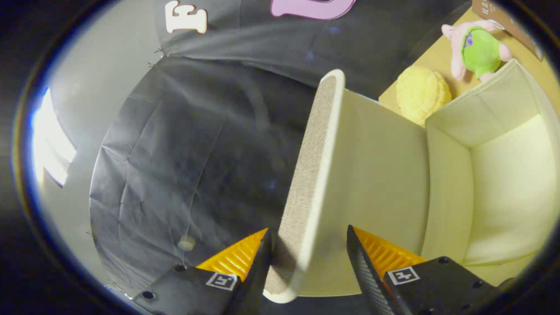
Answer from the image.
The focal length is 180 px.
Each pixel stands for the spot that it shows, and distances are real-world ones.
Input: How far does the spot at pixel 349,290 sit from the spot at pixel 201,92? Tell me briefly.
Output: Somewhere around 852 mm.
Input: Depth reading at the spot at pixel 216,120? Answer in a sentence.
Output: That's 679 mm.
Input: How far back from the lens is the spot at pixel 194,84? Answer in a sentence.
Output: I'd estimate 710 mm.
